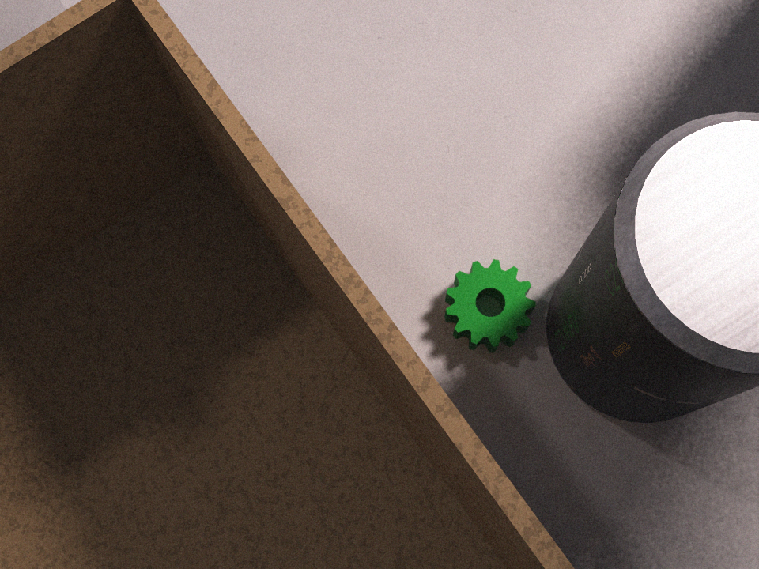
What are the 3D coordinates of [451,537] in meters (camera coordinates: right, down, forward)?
(0.024, 0.086, 0.329)

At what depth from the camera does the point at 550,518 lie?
13.11 inches

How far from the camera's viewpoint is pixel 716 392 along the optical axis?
0.26 metres

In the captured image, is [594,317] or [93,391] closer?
[594,317]

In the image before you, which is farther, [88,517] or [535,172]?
[535,172]

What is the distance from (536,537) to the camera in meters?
0.22

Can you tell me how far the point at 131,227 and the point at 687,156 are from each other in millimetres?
208

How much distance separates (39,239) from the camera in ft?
1.10

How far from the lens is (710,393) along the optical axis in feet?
0.86

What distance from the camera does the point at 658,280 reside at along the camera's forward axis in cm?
22.7

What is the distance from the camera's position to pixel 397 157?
366mm

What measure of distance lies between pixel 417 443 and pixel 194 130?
0.13 metres

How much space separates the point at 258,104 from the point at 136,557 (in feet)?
0.56

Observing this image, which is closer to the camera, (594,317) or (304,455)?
(594,317)

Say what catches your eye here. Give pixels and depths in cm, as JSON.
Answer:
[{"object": "gear", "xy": [494, 288], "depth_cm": 34.0}]

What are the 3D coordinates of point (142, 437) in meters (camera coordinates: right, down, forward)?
(-0.083, 0.054, 0.340)

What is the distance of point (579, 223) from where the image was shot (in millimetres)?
358
